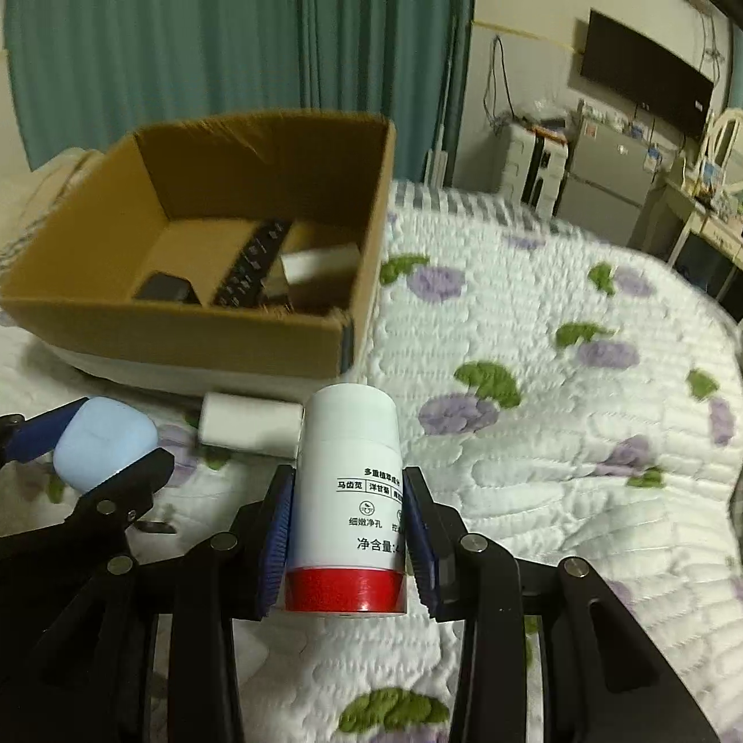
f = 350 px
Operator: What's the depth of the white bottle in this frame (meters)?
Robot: 0.092 meters
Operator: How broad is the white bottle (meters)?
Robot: 0.031 meters
